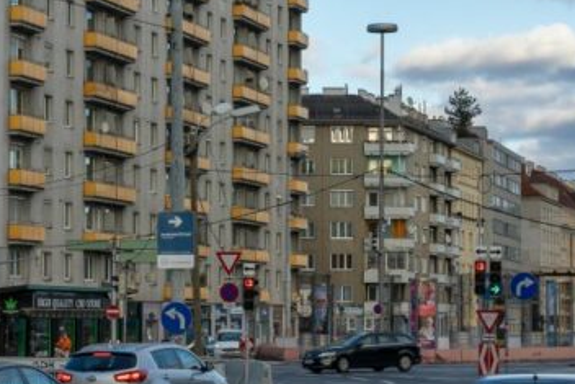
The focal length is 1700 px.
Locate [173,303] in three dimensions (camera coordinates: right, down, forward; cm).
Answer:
(-245, 240, 3670)

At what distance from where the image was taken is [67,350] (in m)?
66.3

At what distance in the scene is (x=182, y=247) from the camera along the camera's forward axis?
3679cm

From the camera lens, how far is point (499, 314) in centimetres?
3571

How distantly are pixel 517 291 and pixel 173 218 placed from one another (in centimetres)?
1044

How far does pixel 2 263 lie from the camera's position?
77.2 metres

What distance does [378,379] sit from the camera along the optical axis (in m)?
60.1

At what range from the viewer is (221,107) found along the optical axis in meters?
43.1

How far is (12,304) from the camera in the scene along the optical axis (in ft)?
254

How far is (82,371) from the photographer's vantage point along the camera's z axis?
29.2 m

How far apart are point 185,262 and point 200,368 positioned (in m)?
5.43

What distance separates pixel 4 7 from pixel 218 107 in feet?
124

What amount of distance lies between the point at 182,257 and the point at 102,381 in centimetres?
779

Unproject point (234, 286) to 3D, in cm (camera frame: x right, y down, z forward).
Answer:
(-122, 218, 3924)

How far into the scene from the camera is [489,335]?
35840 millimetres

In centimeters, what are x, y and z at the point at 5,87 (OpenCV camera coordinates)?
(-1313, -489, 7900)

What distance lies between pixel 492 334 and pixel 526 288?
671 centimetres
